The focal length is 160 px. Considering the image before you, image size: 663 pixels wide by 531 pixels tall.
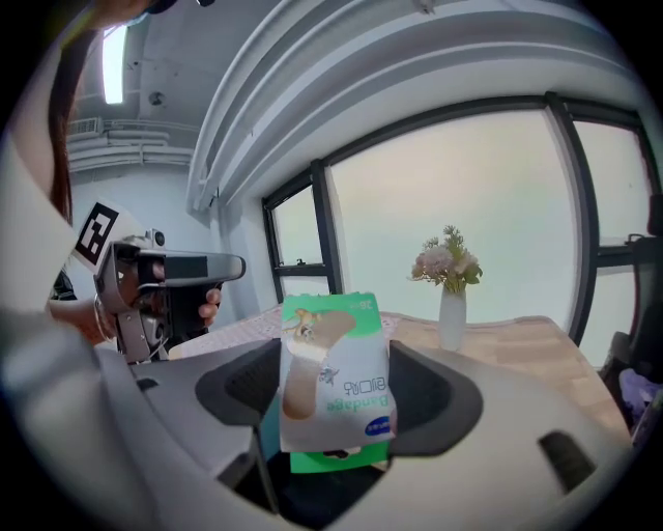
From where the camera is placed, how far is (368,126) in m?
0.784

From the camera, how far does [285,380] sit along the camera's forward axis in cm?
7.8

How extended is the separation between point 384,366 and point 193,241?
2795mm

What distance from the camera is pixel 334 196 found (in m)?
1.200

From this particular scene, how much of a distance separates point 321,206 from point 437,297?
1049mm

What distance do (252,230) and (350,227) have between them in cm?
118.4

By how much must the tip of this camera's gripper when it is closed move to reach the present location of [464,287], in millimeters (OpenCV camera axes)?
(327, 3, 211)

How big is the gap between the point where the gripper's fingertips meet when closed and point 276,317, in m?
0.810

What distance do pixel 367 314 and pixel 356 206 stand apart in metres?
1.128

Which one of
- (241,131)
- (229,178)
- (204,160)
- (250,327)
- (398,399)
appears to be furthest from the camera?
(229,178)

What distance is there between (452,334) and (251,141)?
67.41 inches

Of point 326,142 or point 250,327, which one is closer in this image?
point 250,327

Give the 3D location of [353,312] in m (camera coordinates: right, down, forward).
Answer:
(0.012, 0.030, 0.095)

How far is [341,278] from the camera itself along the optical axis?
1294mm

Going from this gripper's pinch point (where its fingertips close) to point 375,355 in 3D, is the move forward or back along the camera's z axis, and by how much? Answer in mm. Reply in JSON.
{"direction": "back", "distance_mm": 25}

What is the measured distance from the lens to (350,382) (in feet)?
0.252

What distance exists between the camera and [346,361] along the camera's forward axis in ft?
0.267

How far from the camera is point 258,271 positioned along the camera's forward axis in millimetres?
1709

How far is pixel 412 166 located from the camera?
811 millimetres

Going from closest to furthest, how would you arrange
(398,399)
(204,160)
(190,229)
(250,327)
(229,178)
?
(398,399) → (250,327) → (204,160) → (229,178) → (190,229)

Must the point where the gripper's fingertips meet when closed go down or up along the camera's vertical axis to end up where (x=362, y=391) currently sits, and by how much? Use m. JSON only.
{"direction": "down", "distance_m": 0.019}

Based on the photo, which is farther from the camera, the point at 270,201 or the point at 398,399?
the point at 270,201

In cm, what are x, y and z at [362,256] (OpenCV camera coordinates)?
(20.9, -6.2, 116.8)

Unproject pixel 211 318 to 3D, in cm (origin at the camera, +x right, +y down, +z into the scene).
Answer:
(-14.7, 6.5, 15.3)

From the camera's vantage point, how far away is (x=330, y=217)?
4.009 ft

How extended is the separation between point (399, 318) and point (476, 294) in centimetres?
55.4

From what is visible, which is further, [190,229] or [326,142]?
[190,229]
